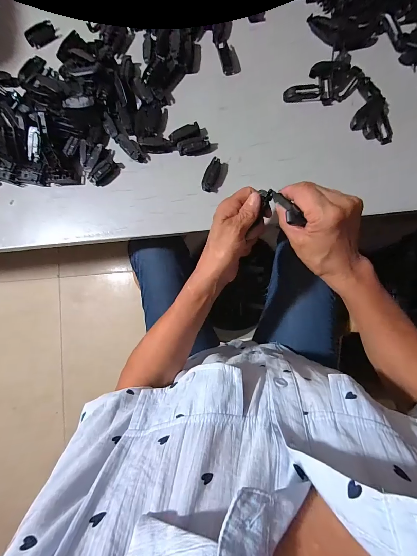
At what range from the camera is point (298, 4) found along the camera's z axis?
0.400 meters

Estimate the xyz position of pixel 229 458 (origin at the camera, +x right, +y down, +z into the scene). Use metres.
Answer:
(0.016, 0.135, 0.192)

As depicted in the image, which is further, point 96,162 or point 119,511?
point 96,162

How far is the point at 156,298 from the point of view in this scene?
47.8 centimetres

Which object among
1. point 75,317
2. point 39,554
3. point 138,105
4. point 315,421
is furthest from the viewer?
point 75,317

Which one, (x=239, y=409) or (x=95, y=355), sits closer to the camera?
(x=239, y=409)

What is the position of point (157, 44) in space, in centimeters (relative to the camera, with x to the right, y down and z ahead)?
(-8.0, -36.4, 40.2)

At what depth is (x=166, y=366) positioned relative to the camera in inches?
13.19

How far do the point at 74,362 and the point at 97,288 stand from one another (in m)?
0.296

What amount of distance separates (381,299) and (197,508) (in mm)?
270

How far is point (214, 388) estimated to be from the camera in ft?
0.773

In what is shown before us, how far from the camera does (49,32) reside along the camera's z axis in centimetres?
43.6

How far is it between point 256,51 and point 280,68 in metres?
0.049

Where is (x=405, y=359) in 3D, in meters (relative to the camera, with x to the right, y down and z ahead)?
(0.222, 0.092, 0.291)

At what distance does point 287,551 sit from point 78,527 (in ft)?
0.415

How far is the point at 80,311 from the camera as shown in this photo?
0.951 m

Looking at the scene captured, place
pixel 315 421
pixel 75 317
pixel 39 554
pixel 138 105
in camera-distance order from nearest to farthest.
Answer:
pixel 39 554, pixel 315 421, pixel 138 105, pixel 75 317

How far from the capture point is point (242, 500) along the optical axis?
0.454ft

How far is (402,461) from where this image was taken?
188 mm

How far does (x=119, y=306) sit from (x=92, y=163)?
670 millimetres

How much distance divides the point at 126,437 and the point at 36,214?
0.385m

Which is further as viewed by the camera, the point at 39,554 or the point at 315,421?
the point at 315,421

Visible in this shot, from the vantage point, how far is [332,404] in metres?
0.227
